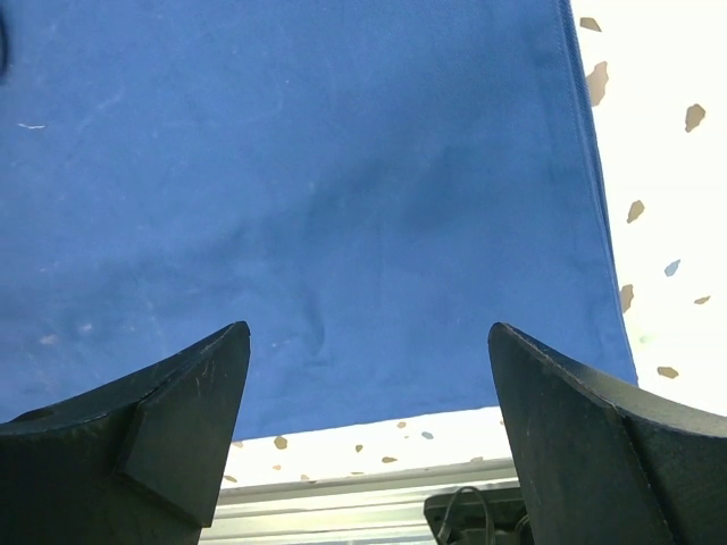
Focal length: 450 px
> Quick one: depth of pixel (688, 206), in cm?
22.5 cm.
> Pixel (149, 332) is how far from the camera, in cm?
31.3 cm.
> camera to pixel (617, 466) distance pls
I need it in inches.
2.8 in.
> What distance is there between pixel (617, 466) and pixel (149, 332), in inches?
12.3 in.
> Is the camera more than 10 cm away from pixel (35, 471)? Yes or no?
No.
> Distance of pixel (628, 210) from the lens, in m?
0.231 m.
